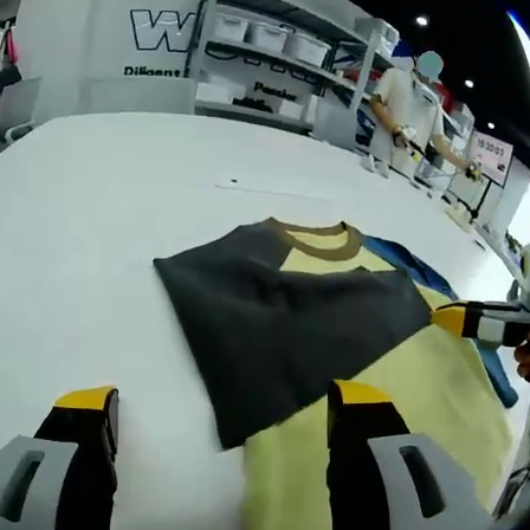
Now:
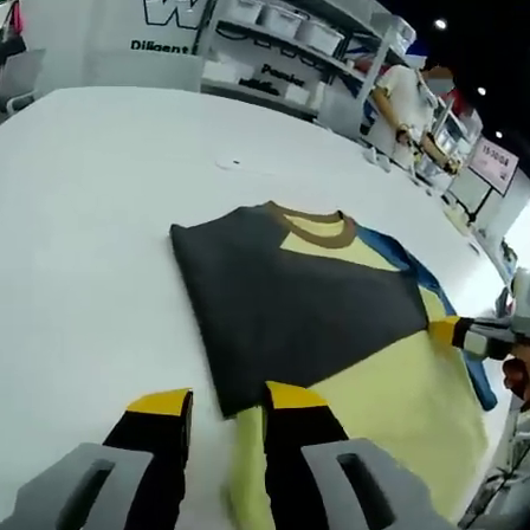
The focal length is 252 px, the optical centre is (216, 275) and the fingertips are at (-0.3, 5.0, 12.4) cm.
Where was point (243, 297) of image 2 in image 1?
[244, 319]
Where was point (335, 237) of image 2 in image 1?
[340, 248]
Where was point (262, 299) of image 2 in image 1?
[265, 319]
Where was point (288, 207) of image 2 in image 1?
[289, 223]
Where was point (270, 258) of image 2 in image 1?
[272, 276]
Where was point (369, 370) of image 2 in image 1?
[382, 380]
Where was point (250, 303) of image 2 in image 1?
[252, 324]
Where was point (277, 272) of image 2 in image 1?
[281, 290]
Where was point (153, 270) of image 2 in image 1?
[146, 298]
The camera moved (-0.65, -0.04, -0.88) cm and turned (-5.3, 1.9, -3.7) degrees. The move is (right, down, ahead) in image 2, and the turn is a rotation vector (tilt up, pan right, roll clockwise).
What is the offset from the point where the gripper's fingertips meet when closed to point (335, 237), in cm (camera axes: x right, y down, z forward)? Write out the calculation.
Same point in image 1: (340, 248)
Lens distortion: too large to triangulate
Depth: about 27.7 cm
Right of the camera: about 14.4 cm
Down from the camera: about -4.7 cm
From the fingertips = (right, down, depth) - fingertips = (14.4, -4.7, 27.7) - (-0.3, 5.0, 12.4) = (14.7, -9.7, 15.3) cm
Would the fingertips close on that exact spot? no
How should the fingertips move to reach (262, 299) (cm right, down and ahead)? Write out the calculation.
Same point in image 1: (265, 319)
Lens distortion: small
With the camera's turn undone = (265, 319) rotated by (5.3, -1.9, 3.7) degrees = (254, 298)
Shift in x = 254 - 262 = -8 px, too small to triangulate
Depth: about 18.6 cm
Right of the camera = (x - centre x) * depth / focal length = (262 - 216) * 18.6 / 252 = 3.4 cm
Down from the camera = (y - centre y) * depth / focal length = (299 - 275) * 18.6 / 252 = 1.8 cm
From the fingertips = (right, down, depth) - fingertips = (3.4, 1.8, 18.6) - (-0.3, 5.0, 12.4) = (3.7, -3.2, 6.2) cm
Would the fingertips close on that exact spot? no
